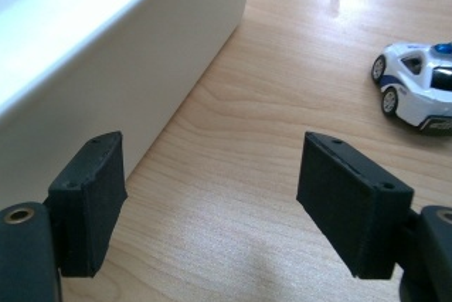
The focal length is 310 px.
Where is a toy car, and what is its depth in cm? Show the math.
Location: (431, 88)
Endpoints: (428, 44), (428, 132)
Size in pixels = 132 - 44 = 88 px
Actual size ~ 4.5 cm
Distance = focal length * actual size / size in pixels = 310 * 4.5 / 88 = 15.9 cm
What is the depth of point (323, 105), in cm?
18.3
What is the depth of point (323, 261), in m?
0.133
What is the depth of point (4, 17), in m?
0.252
